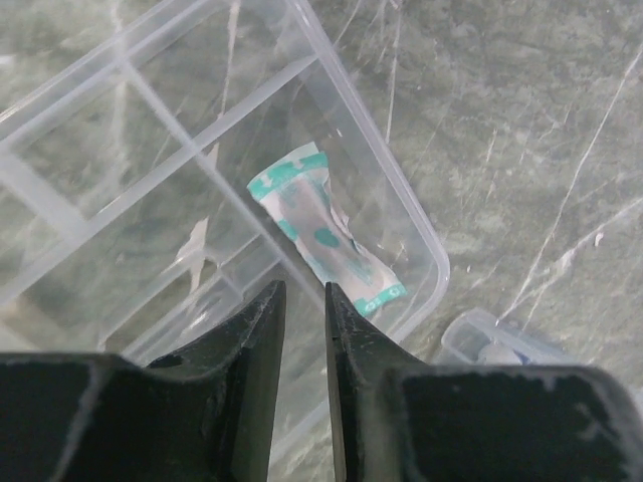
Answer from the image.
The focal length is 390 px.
Which sits further from the lens, the divided tray near x=331, y=71 or pixel x=301, y=363?
pixel x=301, y=363
Find the distance between pixel x=75, y=467 and the camera.
1.1 inches
depth check: pixel x=188, y=223 beyond pixel x=207, y=355?
yes
What's the depth to pixel x=560, y=273?
10.1 inches
From where this photo was taken, how far away is pixel x=337, y=209?
6.8 inches
What's the distance from my viewpoint to pixel x=328, y=259?
6.8 inches
Say how far the divided tray near x=331, y=71 is from pixel x=301, y=363.
5.2 inches
